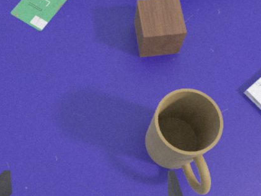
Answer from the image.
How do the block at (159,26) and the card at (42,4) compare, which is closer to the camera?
The block.
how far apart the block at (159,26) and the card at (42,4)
7.2 inches.
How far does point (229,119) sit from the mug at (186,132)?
2.4 inches.
